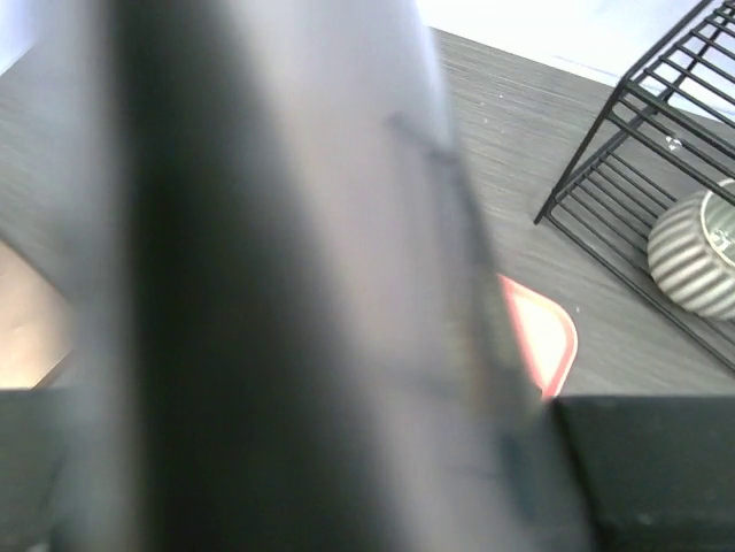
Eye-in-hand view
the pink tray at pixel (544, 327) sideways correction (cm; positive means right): +15.0
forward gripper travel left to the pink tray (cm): 12.8
